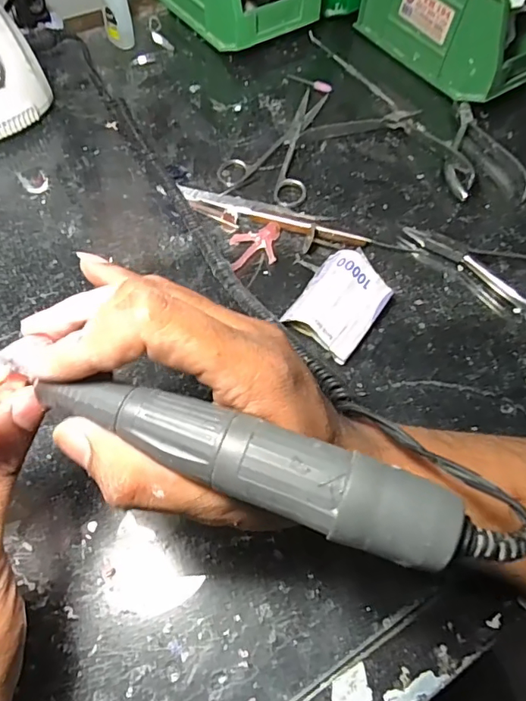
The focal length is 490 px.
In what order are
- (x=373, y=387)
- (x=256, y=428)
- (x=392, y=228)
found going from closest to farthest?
(x=256, y=428) < (x=373, y=387) < (x=392, y=228)

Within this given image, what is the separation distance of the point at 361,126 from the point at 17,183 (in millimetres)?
292

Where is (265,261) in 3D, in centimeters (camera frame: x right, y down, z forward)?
(0.2, -6.5, 36.2)

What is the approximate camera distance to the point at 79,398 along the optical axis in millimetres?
165

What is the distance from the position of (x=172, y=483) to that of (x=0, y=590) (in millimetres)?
73

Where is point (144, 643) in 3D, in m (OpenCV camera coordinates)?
(-0.058, 0.145, 0.235)

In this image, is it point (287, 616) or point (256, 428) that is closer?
point (256, 428)

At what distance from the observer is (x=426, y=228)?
1.271 ft

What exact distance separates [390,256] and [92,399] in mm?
271

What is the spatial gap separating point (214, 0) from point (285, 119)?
13.2 centimetres

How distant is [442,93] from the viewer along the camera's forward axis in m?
0.49

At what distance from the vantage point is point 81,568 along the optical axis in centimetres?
24.8

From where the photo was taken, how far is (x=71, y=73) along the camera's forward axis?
18.00 inches

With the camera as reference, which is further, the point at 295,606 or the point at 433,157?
the point at 433,157

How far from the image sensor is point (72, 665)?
227 mm

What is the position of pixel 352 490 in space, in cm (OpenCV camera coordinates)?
(2.6, 4.1, 14.4)

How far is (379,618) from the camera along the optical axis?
0.25 meters

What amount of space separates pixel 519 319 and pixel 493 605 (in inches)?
7.50

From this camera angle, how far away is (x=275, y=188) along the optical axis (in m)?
0.40

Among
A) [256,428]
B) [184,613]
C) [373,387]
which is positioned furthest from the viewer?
[373,387]

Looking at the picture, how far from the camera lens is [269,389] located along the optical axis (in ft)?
0.54

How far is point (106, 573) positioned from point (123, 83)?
420 millimetres

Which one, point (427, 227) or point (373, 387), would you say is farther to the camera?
point (427, 227)
